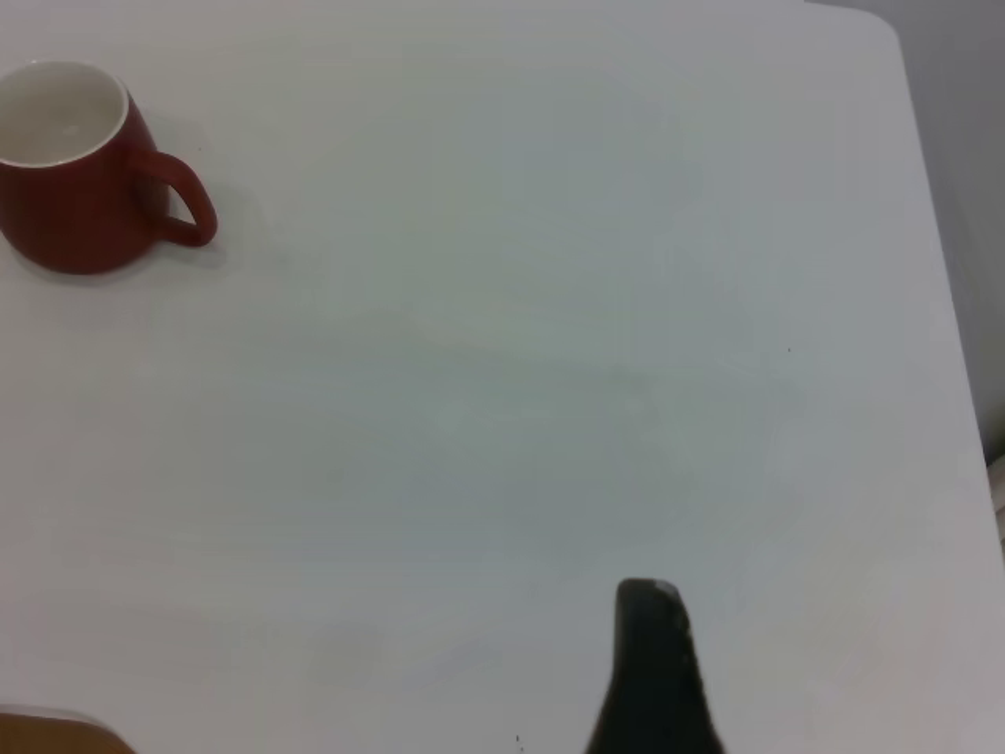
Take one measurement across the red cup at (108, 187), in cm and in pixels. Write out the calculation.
Physical span ≈ 10.7 cm
Endpoints: (108, 74), (108, 270)
Span in pixels = 270 − 74 = 196 px
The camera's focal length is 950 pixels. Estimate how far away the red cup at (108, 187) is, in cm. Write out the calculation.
Depth = focal length × physical span / span in pixels = 950 × 10.7 / 196 = 51.9 cm
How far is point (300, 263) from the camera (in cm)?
57.1
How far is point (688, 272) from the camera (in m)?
0.59
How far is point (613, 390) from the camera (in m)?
0.54
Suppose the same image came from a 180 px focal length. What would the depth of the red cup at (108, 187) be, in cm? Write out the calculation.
Depth = focal length × physical span / span in pixels = 180 × 10.7 / 196 = 9.8 cm
